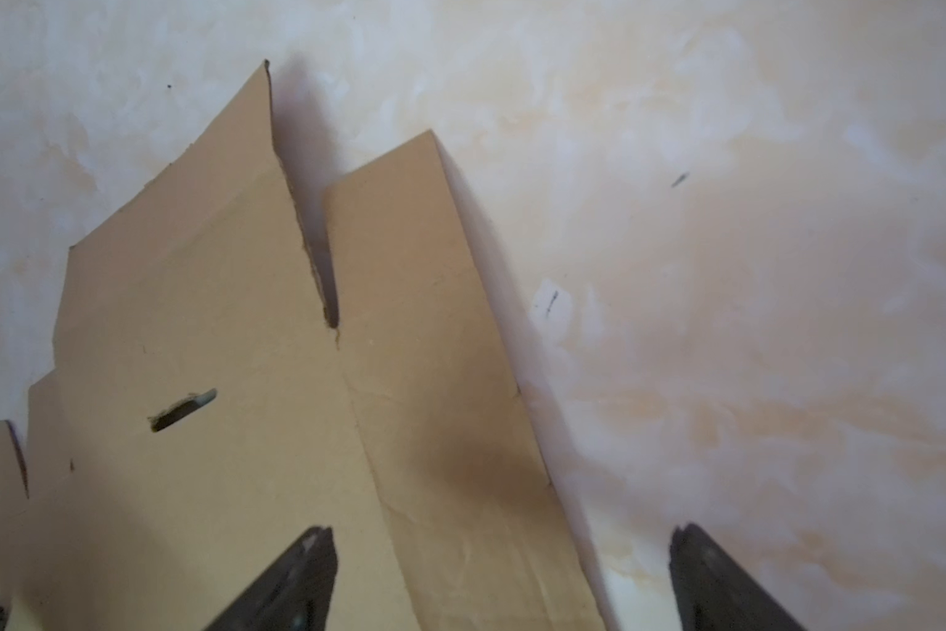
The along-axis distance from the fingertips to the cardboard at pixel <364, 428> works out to 4.1 centimetres.
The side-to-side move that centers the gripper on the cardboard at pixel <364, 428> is 4.1 centimetres to the left.
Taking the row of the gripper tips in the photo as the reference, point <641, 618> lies below it.
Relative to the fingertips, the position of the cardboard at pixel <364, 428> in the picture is higher.
